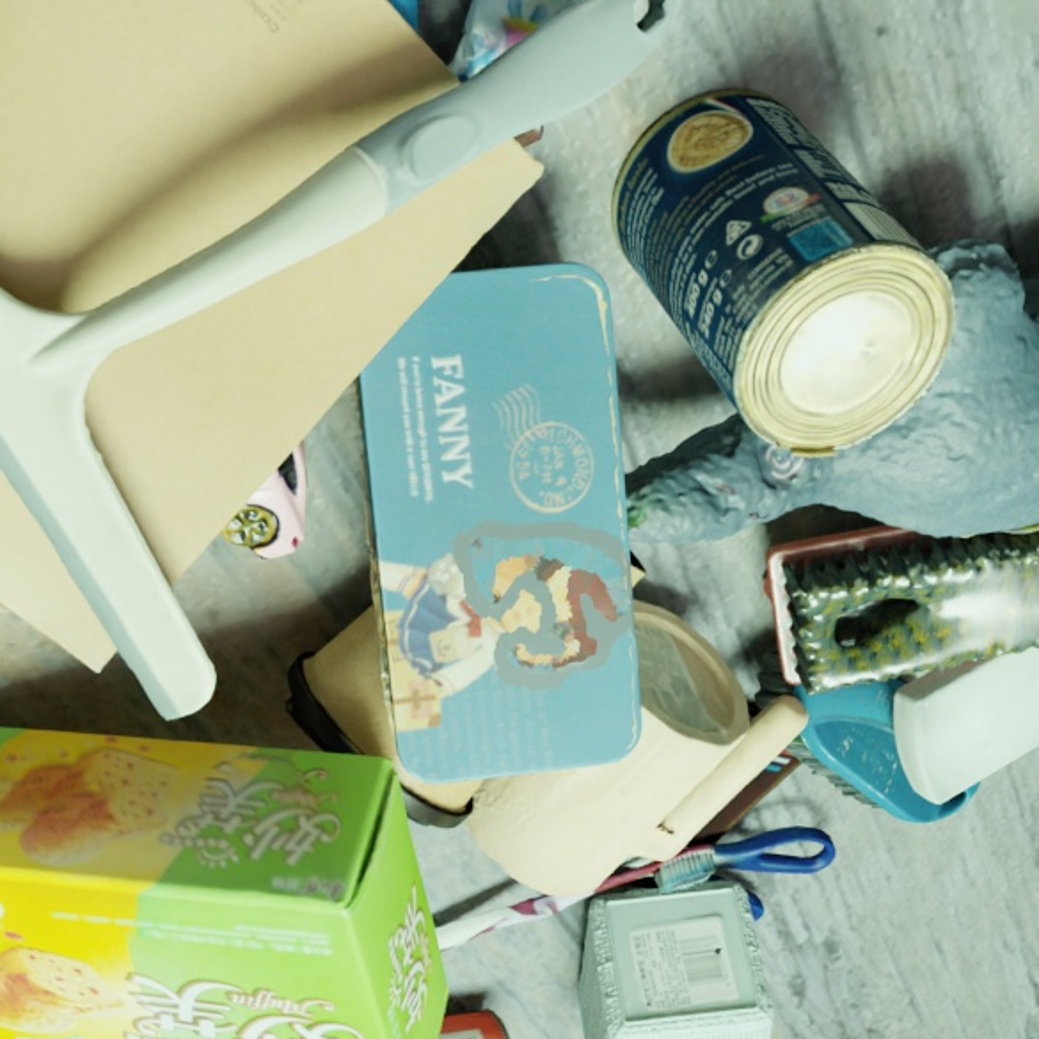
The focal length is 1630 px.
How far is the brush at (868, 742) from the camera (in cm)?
75.1
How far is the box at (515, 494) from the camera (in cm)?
55.6
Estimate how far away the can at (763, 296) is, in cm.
53.5
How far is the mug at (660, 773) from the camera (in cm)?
69.5
